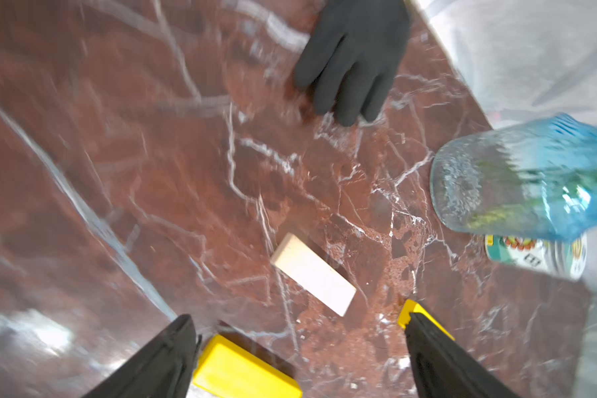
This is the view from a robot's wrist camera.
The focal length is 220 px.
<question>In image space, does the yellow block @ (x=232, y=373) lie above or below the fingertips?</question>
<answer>Below</answer>
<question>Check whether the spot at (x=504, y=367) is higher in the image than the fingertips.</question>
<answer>No</answer>
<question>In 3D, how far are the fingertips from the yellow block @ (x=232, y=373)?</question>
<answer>Roughly 121 mm</answer>
